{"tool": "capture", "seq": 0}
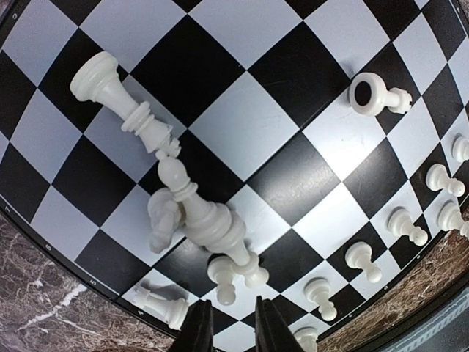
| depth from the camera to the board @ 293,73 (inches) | 3.5 |
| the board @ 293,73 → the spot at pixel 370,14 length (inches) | 1.9 |
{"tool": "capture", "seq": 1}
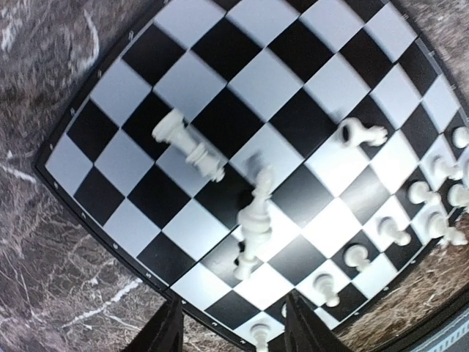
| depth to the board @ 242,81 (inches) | 5.4 |
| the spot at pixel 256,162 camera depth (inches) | 5.8 |
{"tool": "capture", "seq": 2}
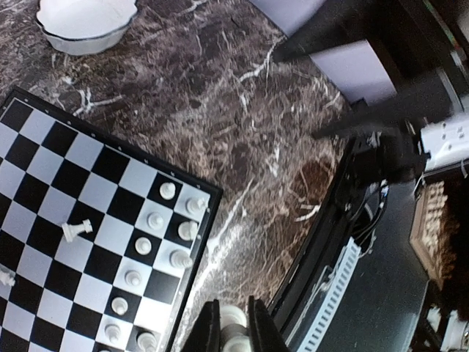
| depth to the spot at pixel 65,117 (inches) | 8.9 |
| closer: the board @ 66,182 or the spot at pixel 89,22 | board @ 66,182 |
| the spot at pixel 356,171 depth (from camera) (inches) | 15.9 |
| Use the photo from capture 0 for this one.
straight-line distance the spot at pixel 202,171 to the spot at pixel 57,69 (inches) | 3.0 |
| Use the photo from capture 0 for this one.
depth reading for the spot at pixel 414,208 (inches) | 4.7 |
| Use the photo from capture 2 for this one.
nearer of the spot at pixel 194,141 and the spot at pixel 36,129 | spot at pixel 36,129 |
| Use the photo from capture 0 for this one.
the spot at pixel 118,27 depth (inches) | 3.1 |
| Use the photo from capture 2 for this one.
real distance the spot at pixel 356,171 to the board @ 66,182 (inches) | 16.9 |
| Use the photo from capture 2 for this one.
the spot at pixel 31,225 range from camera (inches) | 7.4 |
